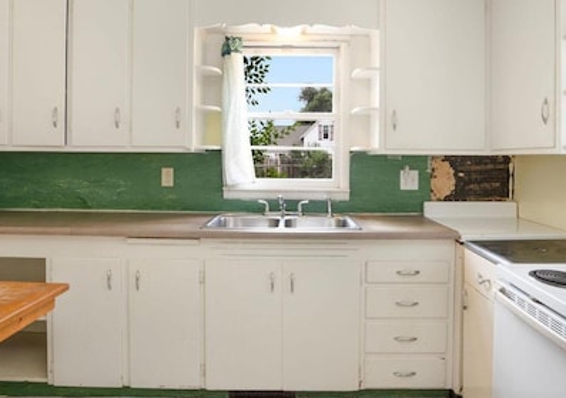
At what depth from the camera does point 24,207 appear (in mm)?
3061

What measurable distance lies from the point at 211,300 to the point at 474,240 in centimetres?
137

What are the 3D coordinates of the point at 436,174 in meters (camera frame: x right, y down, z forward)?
(1.01, -0.16, 2.89)

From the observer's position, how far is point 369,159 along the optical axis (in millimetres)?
2918

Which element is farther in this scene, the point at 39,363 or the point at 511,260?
the point at 39,363

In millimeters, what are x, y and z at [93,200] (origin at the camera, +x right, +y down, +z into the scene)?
(-1260, 5, 3021)

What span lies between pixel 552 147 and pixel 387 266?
0.96 m

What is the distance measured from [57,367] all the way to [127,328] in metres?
0.43

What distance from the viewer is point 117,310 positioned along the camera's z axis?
2.41m

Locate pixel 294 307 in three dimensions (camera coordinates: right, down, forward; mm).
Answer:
(62, 562, 2354)

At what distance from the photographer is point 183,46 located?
2.59 metres

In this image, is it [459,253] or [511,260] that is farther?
[459,253]

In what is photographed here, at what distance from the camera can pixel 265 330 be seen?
7.76ft

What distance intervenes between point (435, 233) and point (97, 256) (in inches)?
69.9

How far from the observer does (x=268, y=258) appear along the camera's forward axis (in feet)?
7.71

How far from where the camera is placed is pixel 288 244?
91.9 inches

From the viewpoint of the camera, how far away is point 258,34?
290 cm

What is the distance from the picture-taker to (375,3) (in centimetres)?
255

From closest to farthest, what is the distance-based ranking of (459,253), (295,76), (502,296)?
(502,296)
(459,253)
(295,76)

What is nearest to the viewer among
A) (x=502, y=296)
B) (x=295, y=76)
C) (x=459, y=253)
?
(x=502, y=296)

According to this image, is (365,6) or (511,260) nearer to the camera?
(511,260)

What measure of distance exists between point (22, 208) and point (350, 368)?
7.74 ft

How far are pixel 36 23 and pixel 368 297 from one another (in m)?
2.47
